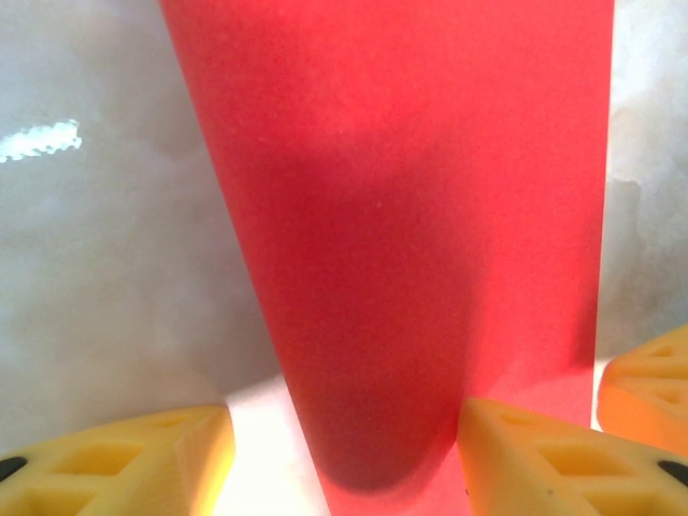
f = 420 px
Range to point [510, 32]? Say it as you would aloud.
eight centimetres
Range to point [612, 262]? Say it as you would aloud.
eleven centimetres
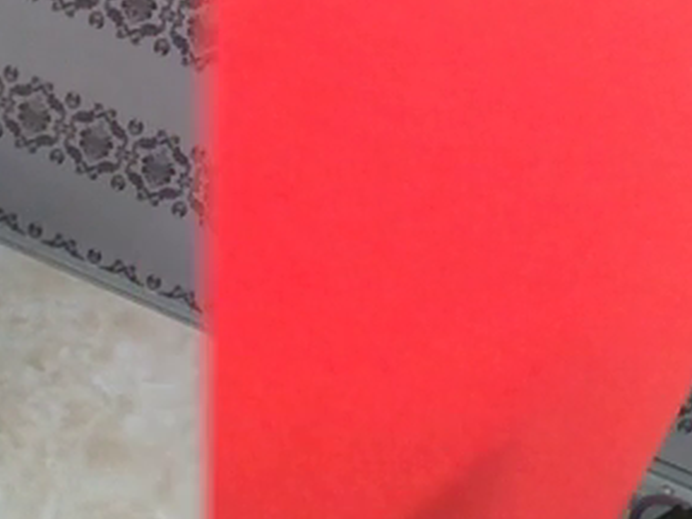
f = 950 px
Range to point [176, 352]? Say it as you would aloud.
seventy-three centimetres
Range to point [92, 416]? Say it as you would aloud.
sixty-four centimetres
